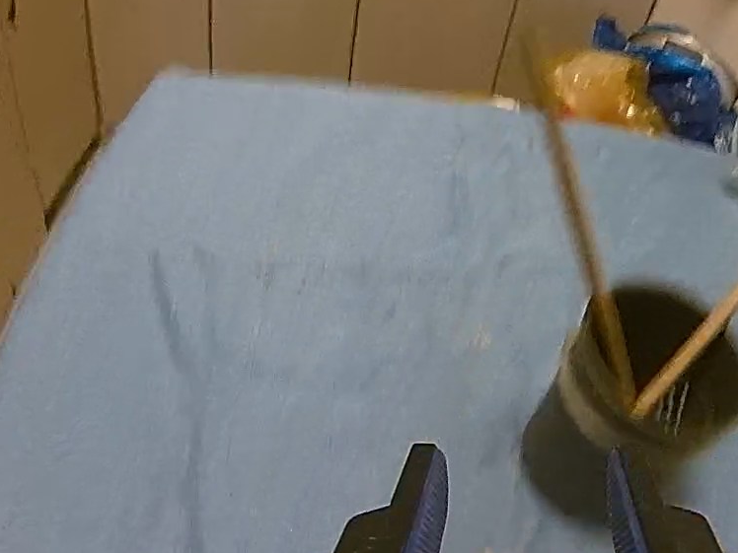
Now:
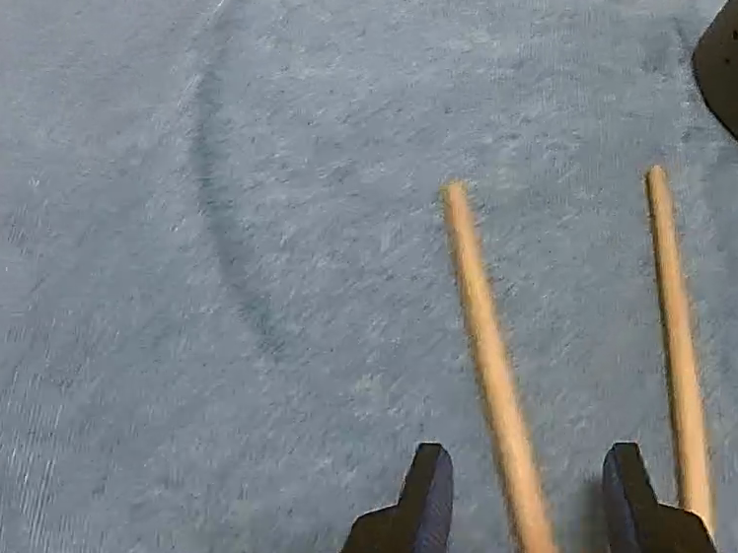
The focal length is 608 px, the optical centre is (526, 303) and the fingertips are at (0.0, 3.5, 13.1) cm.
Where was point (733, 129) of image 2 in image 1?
[551, 497]
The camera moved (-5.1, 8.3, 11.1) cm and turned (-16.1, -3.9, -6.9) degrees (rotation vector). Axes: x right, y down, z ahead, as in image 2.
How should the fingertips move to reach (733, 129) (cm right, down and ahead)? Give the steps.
Match in image 1: (551, 497)
Lens distortion: too large to triangulate
Depth by eye ≈ 20.6 cm
Right of the camera ≈ 7.5 cm
Down from the camera ≈ -6.4 cm
From the fingertips = (right, down, depth) - fingertips = (7.5, -6.4, 20.6) - (0.0, 3.5, 13.1) = (7.5, -9.9, 7.5) cm
Would closing now pinch that exact spot? no
